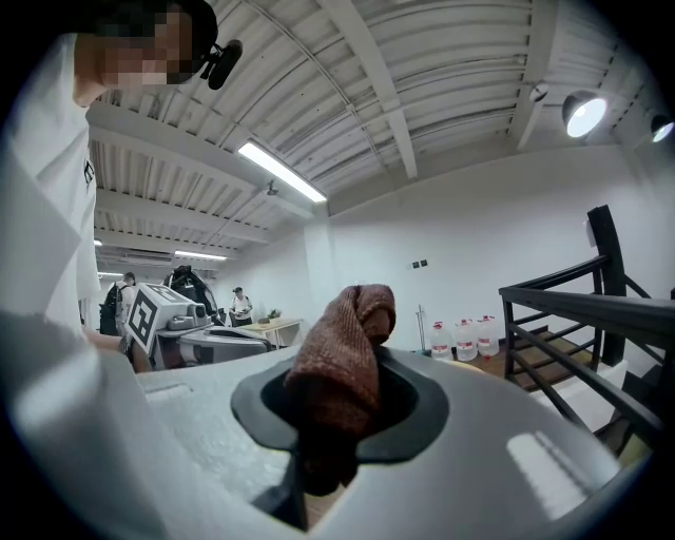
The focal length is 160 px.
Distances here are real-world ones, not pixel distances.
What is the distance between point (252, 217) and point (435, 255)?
127.26 inches

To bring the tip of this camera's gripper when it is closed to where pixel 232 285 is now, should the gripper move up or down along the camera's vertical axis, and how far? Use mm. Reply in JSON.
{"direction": "down", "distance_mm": 574}

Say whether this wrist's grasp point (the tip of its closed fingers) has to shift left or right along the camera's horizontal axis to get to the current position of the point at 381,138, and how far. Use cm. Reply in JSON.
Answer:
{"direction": "right", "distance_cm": 47.1}

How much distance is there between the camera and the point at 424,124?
4.300ft

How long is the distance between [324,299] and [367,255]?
94.9 cm

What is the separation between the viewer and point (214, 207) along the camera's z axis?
2236 mm

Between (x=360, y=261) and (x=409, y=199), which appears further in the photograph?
(x=360, y=261)

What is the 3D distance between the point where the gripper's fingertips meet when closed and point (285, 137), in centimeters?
193.4

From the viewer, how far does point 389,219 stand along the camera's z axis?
2.16m

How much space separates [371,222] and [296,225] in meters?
1.57

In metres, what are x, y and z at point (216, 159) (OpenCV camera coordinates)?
(-1.264, -1.062, 1.205)

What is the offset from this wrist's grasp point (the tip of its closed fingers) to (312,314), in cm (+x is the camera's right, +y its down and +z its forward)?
(-48.9, 84.8, 260.8)

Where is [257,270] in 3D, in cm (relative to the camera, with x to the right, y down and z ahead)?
(-202.4, 16.3, 363.0)

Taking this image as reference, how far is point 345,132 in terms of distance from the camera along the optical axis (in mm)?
1403

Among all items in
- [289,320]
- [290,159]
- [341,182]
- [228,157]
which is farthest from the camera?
[289,320]

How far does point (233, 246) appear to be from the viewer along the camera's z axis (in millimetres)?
3935

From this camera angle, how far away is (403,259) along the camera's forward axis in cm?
206.6

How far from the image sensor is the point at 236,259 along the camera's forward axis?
13.834 feet

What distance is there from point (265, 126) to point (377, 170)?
5.044 ft

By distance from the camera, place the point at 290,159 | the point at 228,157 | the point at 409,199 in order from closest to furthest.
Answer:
the point at 228,157
the point at 290,159
the point at 409,199

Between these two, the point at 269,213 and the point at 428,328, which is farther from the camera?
the point at 269,213

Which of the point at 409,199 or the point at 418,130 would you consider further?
the point at 409,199

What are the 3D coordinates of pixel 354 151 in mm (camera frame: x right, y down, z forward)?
(170, -1357, 1684)

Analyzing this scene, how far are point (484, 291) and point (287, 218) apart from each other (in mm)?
3553

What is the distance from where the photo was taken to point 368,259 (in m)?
2.31

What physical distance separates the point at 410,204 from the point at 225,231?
10.701ft

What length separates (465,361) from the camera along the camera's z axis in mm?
1480
